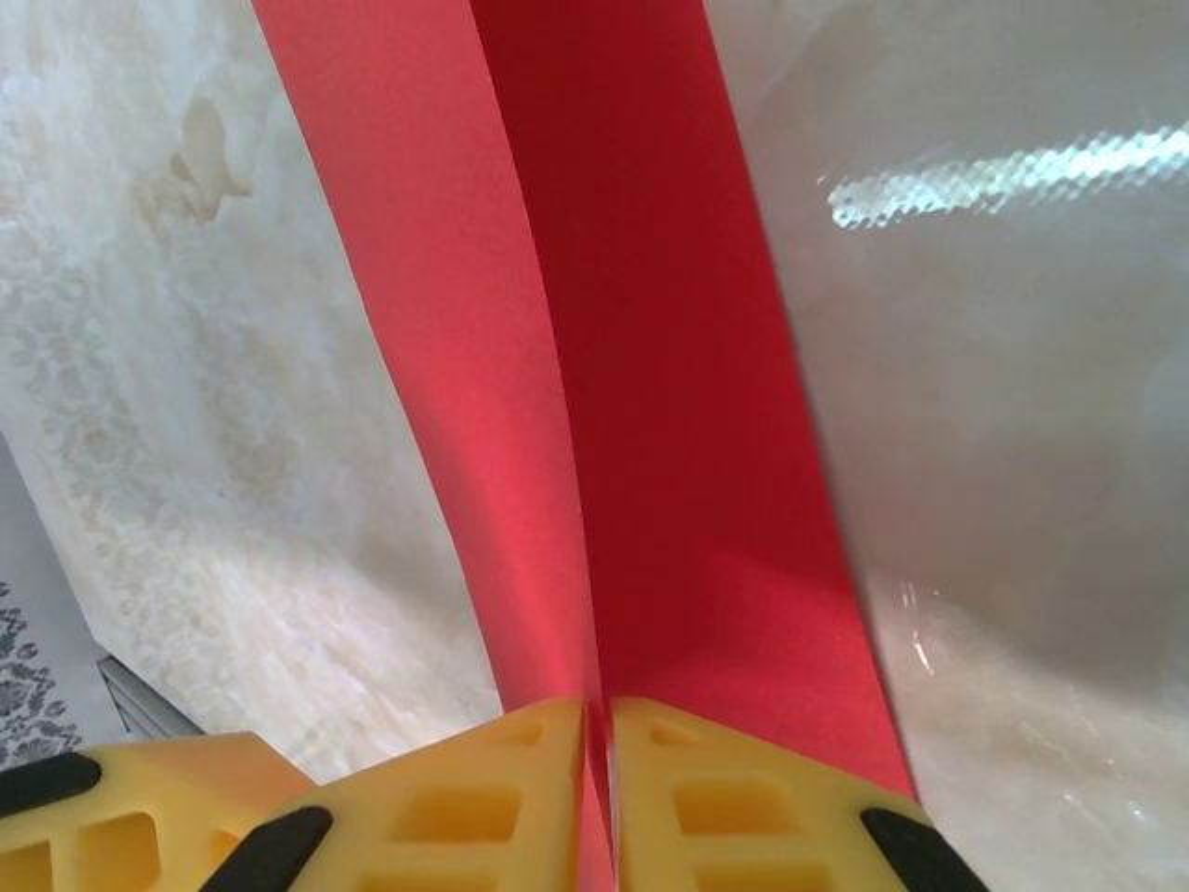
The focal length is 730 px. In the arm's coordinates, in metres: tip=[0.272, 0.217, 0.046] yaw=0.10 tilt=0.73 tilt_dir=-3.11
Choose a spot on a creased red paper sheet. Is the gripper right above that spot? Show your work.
Creased red paper sheet: pixel (530, 158)
Spot straight below the gripper: (703, 642)
Error right in the picture ≈ -0.034 m
Error up in the picture ≈ 0.068 m
Picture right, in the arm's axes = (cos(yaw), sin(yaw)) = (cos(0.10), sin(0.10)) = (0.995, 0.100)
Picture up, in the arm's axes = (-sin(yaw), cos(yaw)) = (-0.100, 0.995)
Move = error right · picture right + error up · picture up = -0.034 · (0.995, 0.100) + 0.068 · (-0.100, 0.995) = (-0.041, 0.064) m
Goal = tip + move = (0.272, 0.217) + (-0.041, 0.064) = (0.231, 0.281) m
Distance to move = √((-0.041)² + 0.064²) = 0.076 m
Lined up (within 0.02 m)? 0.076 ≥ 0.02, so no
